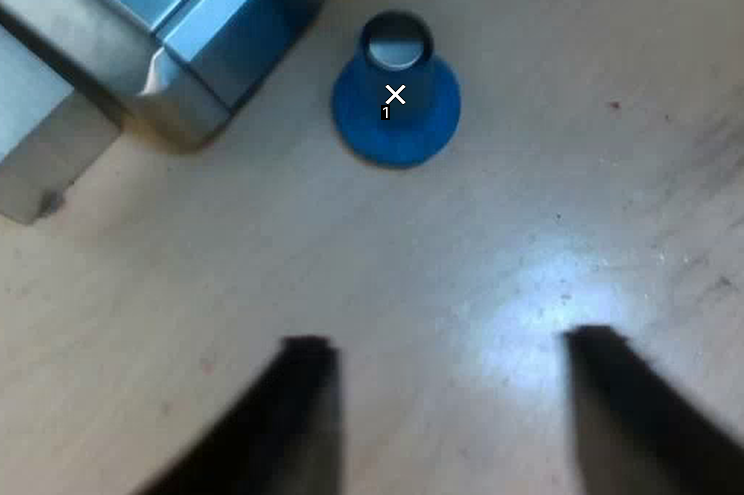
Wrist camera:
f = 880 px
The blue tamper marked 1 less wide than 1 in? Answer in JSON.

{"answer": false}

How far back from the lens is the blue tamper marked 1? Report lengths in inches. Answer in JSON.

{"answer_in": 11.8}

